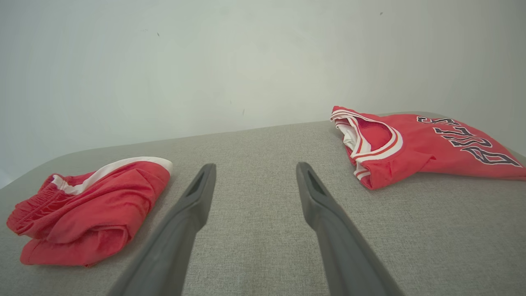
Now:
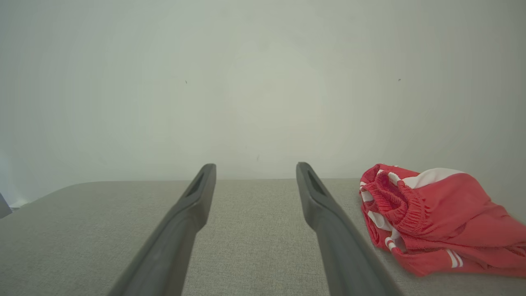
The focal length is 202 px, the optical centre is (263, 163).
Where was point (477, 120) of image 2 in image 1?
[460, 51]
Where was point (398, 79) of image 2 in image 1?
[381, 11]
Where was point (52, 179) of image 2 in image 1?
[38, 155]
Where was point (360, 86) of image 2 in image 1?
[341, 21]
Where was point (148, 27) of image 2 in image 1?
out of view
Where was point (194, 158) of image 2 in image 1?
[179, 117]
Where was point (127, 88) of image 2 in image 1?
[95, 47]
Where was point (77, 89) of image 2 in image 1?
[42, 54]
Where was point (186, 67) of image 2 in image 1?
[155, 15]
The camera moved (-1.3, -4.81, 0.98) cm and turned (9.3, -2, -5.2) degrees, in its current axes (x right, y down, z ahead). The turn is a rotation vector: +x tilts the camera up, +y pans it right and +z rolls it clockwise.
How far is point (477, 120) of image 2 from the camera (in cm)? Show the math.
Match in image 1: (460, 51)
Lens distortion: too large to triangulate
Depth ≈ 51.2 cm
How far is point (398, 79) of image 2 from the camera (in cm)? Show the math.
Match in image 1: (381, 11)
Lens distortion: too large to triangulate
Depth ≈ 50.9 cm
